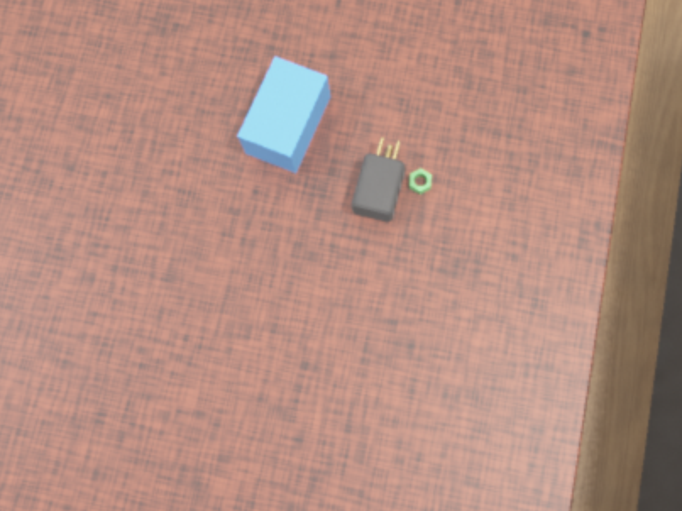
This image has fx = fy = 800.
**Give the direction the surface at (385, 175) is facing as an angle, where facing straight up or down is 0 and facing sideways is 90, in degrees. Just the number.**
0

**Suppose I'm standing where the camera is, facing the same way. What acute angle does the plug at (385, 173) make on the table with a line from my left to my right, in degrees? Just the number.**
75

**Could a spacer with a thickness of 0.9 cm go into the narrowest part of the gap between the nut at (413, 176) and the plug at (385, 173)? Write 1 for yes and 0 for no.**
0

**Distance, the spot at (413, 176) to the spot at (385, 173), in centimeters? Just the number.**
2.9

